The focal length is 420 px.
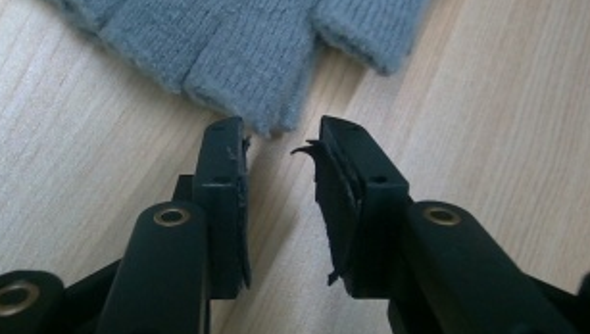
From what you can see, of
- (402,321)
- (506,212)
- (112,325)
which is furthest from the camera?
(506,212)

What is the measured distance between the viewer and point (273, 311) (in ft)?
0.377

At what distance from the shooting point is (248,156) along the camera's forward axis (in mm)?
121

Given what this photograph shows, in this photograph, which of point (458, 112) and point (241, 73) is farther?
point (458, 112)

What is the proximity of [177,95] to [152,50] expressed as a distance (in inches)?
0.56

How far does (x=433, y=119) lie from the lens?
0.459 feet

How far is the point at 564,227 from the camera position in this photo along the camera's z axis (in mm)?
146

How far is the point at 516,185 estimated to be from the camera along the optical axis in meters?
0.144

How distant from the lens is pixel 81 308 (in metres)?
0.064

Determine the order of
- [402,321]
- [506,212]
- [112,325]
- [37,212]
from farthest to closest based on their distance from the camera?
[506,212], [37,212], [402,321], [112,325]

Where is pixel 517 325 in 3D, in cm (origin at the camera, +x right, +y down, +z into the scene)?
(2.8, 2.0, 5.5)

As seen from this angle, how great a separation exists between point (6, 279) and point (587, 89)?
0.606 feet

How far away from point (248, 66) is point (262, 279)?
60mm

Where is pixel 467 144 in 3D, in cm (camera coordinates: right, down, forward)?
(5.6, -0.7, 14.2)

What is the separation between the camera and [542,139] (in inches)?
5.92

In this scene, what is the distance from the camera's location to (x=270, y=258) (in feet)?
0.385

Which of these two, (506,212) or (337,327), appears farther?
(506,212)

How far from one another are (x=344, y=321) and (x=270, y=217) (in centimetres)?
3.6

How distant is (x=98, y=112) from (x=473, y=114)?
0.119 metres

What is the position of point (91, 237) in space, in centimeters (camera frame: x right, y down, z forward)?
(-5.4, 1.9, 10.5)

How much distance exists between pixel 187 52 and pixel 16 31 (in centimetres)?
4.9

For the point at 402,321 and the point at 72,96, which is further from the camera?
the point at 72,96

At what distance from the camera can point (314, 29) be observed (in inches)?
4.90
